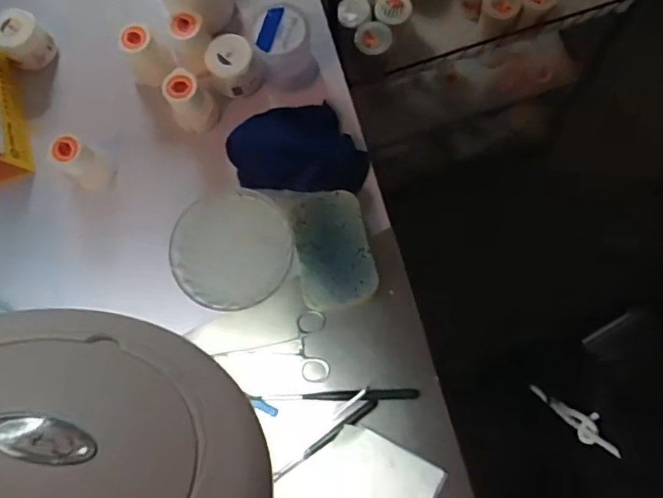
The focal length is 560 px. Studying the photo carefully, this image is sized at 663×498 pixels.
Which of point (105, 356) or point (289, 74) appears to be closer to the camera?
point (105, 356)

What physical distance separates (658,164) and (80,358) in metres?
1.460

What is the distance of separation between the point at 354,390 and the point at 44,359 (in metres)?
0.322

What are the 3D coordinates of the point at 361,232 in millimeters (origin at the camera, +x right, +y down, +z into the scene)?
(30, -17, 560)

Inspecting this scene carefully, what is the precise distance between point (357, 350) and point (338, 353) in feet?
0.062

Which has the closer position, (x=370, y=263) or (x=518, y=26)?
(x=370, y=263)

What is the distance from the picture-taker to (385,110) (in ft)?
3.693

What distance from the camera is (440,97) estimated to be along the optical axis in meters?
1.120

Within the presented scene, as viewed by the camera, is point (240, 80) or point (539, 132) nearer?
point (240, 80)

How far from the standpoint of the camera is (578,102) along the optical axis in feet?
4.576

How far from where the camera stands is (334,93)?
2.073 ft

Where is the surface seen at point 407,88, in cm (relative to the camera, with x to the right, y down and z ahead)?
(15.1, -31.9, 110.9)

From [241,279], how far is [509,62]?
788 millimetres

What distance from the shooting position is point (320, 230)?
1.841ft

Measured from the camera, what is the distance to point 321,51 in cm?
64.2

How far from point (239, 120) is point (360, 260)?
0.726 feet

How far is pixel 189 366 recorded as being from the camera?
309mm

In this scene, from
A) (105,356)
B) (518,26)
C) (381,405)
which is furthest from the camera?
(518,26)

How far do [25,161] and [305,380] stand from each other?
0.394m

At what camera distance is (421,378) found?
554 mm

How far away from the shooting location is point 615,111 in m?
1.384

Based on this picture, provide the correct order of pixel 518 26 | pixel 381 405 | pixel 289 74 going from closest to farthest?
pixel 381 405, pixel 289 74, pixel 518 26

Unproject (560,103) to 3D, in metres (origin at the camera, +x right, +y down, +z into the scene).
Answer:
(0.579, -0.367, 1.406)
